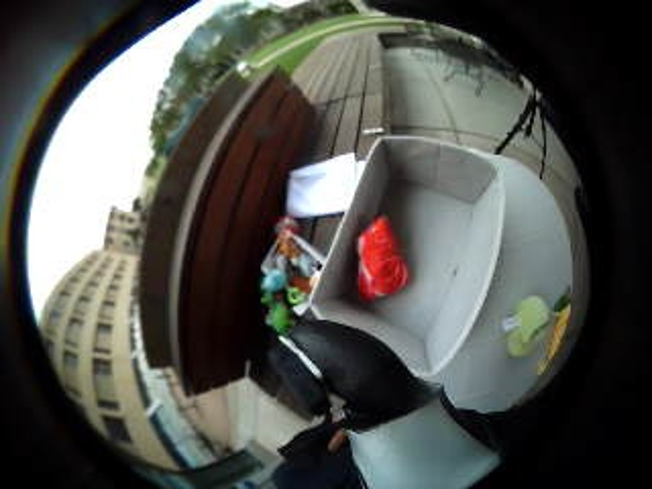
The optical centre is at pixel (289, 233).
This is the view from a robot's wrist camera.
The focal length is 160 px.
**Question:** Say whether the spot at pixel <312, 149> is located less than 90 inches from the camera that shot this. Yes or no?
**Answer:** Yes.

**Question:** Which sits in front relative to the camera, the spot at pixel <276, 208> or the spot at pixel <229, 159>?
**Answer:** The spot at pixel <229, 159>.

**Question:** What is the distance between the camera and the spot at pixel <269, 261>?
**Answer:** 34.8 inches.

**Question:** distance from camera to the spot at pixel <251, 176>?
**Answer:** 35.9 inches.

**Question:** What is the distance between the camera and the spot at pixel <308, 115>?
**Answer:** 46.7 inches.

**Question:** How far away does the spot at pixel <333, 109> sit from the point where this was shot?
**Answer:** 40.9 inches.

**Question:** Estimate how far the spot at pixel <276, 208> lies from the spot at pixel <269, 261> in the physical scene.
**Answer:** 14.4 inches.

